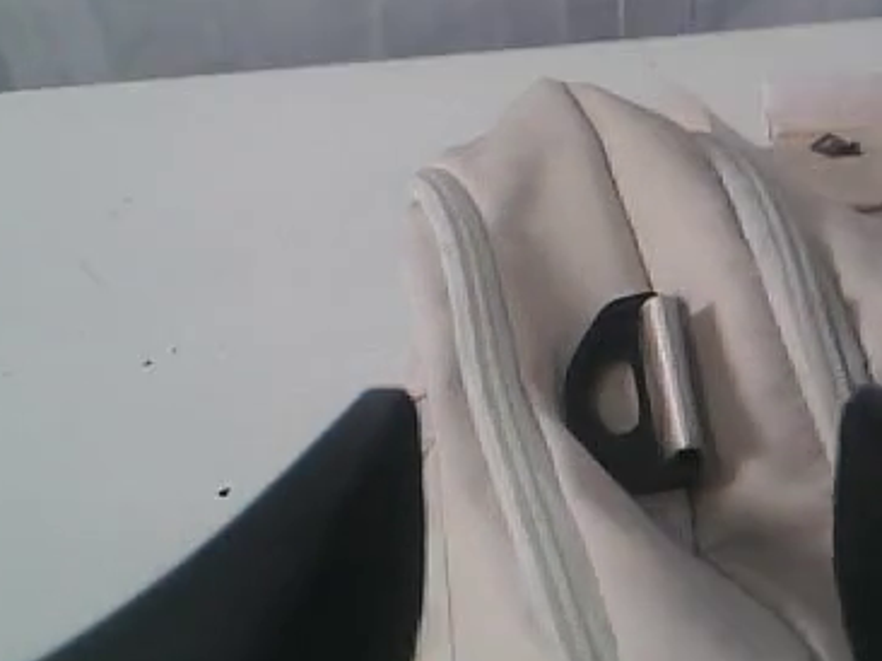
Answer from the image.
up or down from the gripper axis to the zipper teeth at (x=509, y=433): down
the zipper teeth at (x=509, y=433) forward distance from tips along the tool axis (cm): 12.6
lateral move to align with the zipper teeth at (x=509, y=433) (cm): 2.5 left
